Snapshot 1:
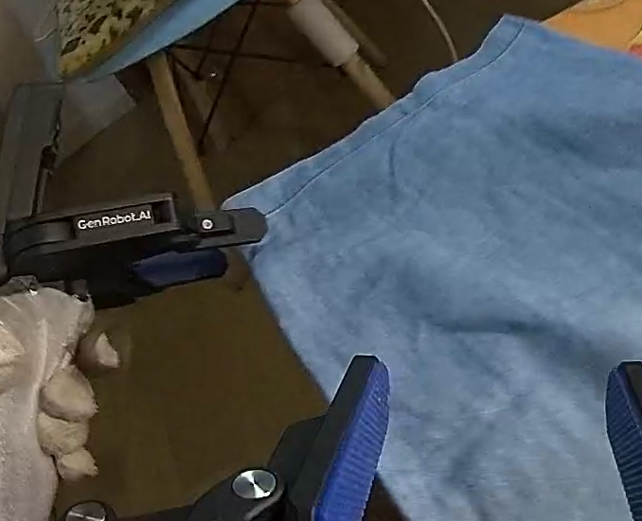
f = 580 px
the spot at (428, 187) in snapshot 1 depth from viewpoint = 28.8 cm
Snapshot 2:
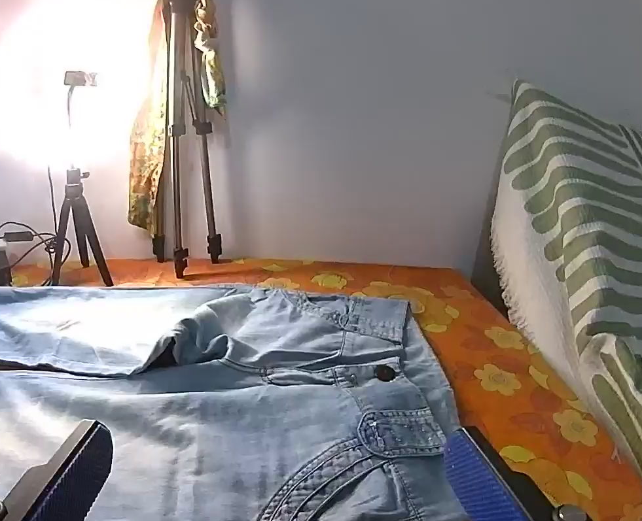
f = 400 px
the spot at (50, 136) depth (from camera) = 59.5 cm
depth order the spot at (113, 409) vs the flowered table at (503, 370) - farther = the flowered table at (503, 370)
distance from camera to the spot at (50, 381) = 35.3 cm
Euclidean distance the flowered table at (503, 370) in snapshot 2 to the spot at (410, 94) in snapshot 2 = 49.4 cm
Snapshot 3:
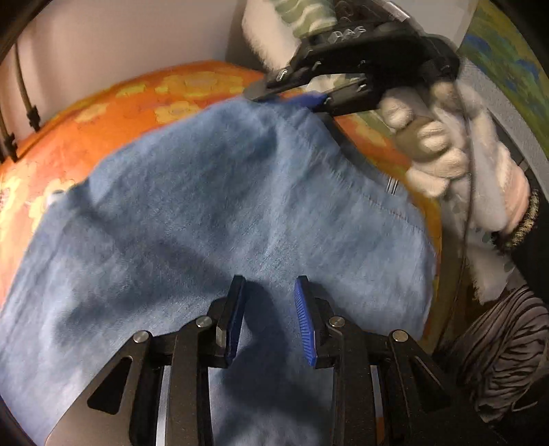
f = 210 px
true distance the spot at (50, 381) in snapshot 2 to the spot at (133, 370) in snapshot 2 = 10.0 cm
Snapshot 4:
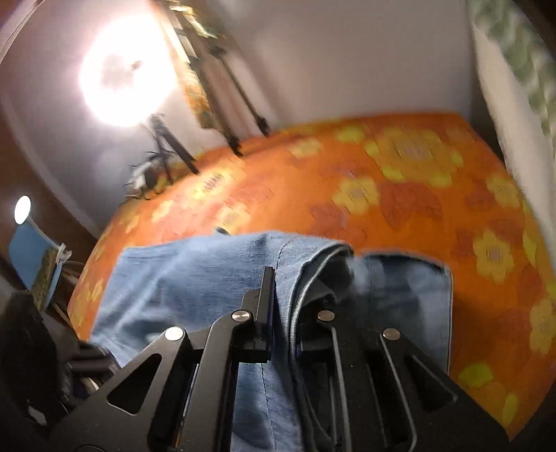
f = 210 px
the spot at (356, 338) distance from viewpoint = 6.6 cm
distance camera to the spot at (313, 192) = 32.0 cm
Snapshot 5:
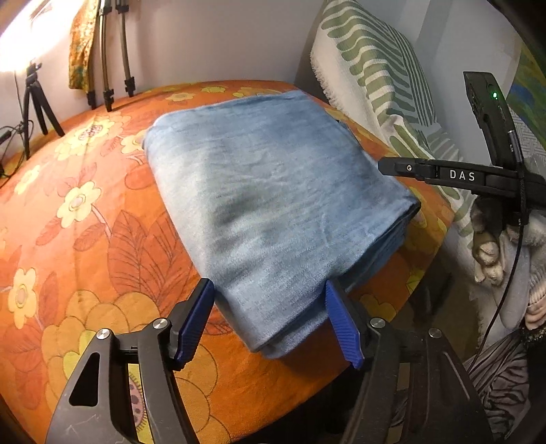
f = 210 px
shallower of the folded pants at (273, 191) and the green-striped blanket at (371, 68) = the folded pants
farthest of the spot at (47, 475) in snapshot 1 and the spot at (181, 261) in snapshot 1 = the spot at (181, 261) in snapshot 1
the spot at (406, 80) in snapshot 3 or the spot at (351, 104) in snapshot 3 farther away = the spot at (351, 104) in snapshot 3
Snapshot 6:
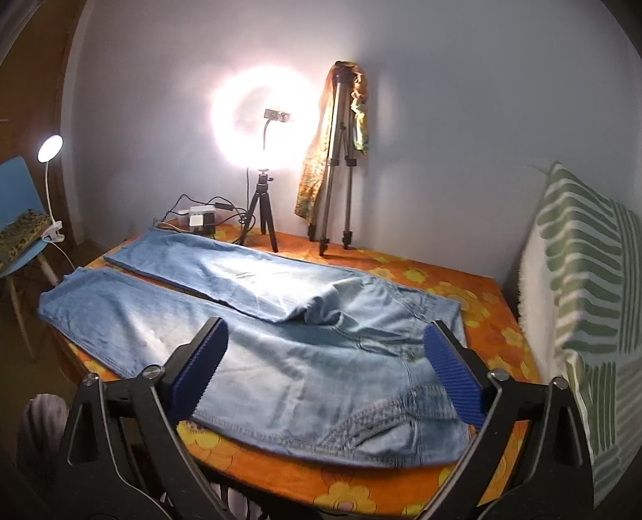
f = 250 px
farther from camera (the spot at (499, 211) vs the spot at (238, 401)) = the spot at (499, 211)
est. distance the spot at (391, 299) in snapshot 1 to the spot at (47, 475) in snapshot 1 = 18.0 cm
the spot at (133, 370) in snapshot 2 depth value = 38.7 cm
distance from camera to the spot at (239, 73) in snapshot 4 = 40.9 cm
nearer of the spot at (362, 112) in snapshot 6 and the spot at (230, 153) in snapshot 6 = the spot at (362, 112) in snapshot 6
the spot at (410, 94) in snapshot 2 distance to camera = 68.7 cm
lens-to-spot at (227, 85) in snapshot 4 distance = 43.2 cm
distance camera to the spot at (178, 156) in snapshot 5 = 16.8 cm
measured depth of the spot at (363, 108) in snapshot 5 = 46.2 cm
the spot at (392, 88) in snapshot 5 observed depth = 38.9 cm
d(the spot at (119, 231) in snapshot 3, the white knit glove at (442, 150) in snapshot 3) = 23.3 cm
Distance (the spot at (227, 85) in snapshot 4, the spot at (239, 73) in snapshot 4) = 4.4 cm
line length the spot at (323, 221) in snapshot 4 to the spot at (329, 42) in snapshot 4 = 37.2 cm
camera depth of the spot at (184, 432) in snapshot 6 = 22.5 cm
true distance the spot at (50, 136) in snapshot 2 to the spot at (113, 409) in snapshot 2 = 54.9 cm
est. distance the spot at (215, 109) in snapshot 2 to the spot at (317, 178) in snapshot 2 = 22.0 cm
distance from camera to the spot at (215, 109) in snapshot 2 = 63.8 cm
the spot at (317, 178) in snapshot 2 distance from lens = 72.4 cm
